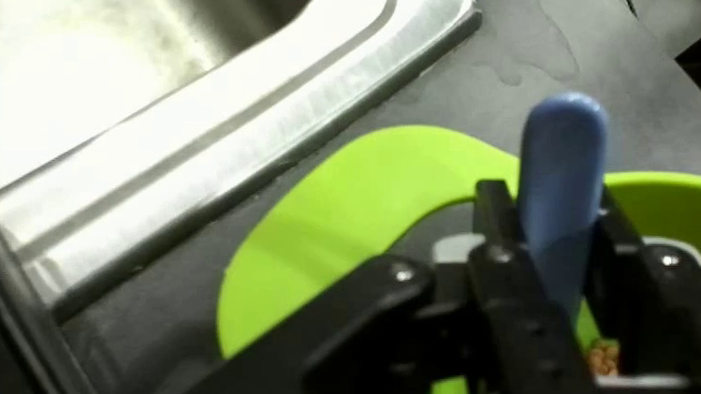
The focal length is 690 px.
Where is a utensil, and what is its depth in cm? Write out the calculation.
Pixel: (562, 195)
Edge pixels: (518, 204), (600, 210)
Size in the image = √((600 - 518)² + (210 - 204)²) = 82 px
Actual size ≈ 1.8 cm
Depth = focal length × actual size / size in the image = 690 × 1.8 / 82 = 15.1 cm
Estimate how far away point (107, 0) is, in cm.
38.1
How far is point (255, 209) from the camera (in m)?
0.243
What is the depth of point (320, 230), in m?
0.183
